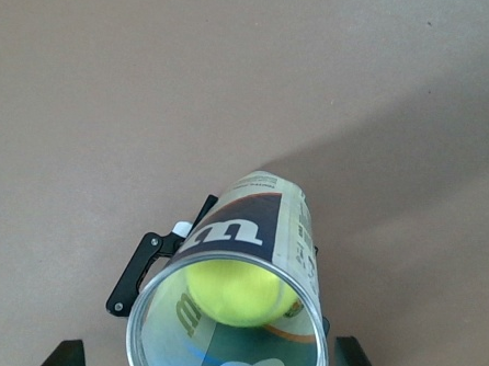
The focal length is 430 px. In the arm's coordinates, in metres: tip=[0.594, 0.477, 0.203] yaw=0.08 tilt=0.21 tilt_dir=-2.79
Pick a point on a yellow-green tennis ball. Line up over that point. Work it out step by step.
Yellow-green tennis ball: pixel (237, 293)
Going straight down, the gripper lands at: (233, 298)
Gap right in the picture ≈ 0.001 m
Gap up in the picture ≈ 0.003 m
Picture right, in the arm's axes = (cos(yaw), sin(yaw)) = (cos(0.08), sin(0.08)) = (0.997, 0.080)
Picture up, in the arm's axes = (-sin(yaw), cos(yaw)) = (-0.080, 0.997)
Move = gap right * picture right + gap up * picture up = 0.001 * (0.997, 0.080) + 0.003 * (-0.080, 0.997) = (0.001, 0.003) m
Goal = tip + move = (0.594, 0.477) + (0.001, 0.003) = (0.595, 0.480) m
Length of the move = sqrt(0.001^2 + 0.003^2) = 0.003 m
Lined up before the move (within 0.02 m)? 0.003 < 0.02, so yes
